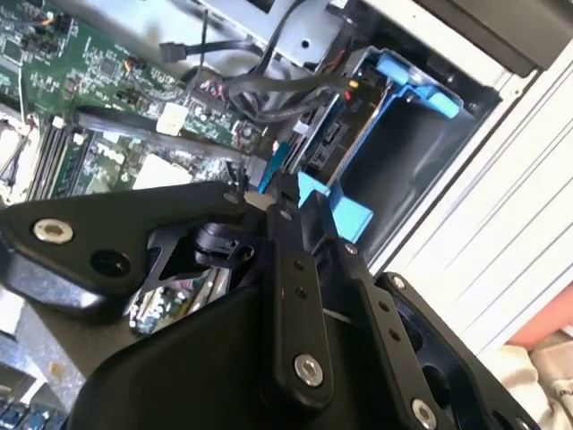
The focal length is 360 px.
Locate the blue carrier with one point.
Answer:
(387, 100)

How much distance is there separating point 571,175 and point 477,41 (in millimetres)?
281

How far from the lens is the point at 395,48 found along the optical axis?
179 millimetres

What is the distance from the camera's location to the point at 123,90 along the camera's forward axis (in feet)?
1.012

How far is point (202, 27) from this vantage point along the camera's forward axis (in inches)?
11.78

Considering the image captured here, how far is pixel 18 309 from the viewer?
6.6 cm

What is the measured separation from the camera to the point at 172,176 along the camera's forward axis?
1.089ft

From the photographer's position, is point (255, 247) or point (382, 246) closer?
point (255, 247)

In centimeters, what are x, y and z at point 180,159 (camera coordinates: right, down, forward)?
(-9.8, -5.1, 33.1)

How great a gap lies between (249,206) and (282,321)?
5.1cm

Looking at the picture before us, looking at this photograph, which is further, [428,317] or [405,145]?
[405,145]

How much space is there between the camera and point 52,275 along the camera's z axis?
0.062m

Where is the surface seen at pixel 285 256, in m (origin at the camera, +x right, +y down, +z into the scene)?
(0.000, 0.011, 0.094)

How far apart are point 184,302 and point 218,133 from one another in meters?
0.186

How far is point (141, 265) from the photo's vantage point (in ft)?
0.233

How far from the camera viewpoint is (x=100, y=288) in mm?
63

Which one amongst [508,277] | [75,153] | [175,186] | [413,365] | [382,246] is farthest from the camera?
[508,277]

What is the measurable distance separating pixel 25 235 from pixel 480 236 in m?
0.409
